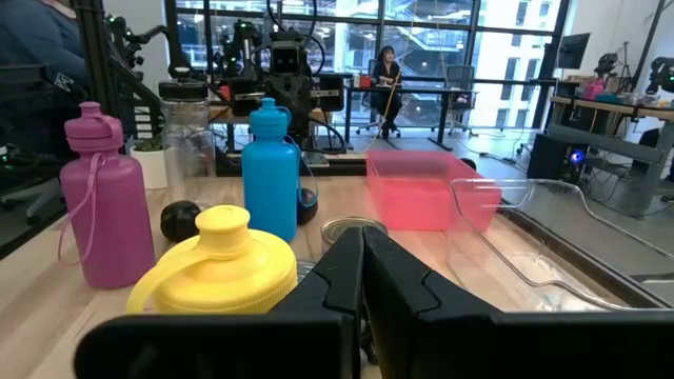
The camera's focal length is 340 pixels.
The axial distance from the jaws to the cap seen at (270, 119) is 12.9 in.
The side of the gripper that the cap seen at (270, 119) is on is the left.
